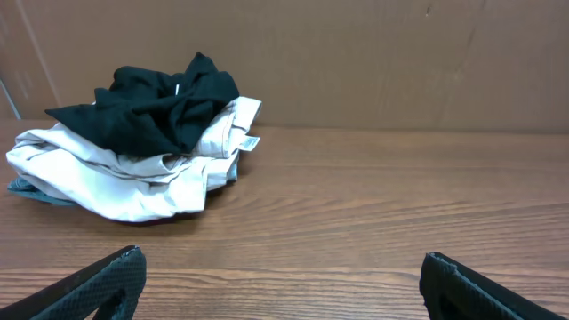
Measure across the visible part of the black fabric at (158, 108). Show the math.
Real size ~ 22.2 cm
Edge pixels: (66, 126), (238, 94)
Size in pixels = sqrt((238 - 66)**2 + (126 - 94)**2) = 175 px
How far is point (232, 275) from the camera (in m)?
0.294
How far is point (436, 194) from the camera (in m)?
0.435
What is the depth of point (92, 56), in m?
0.544
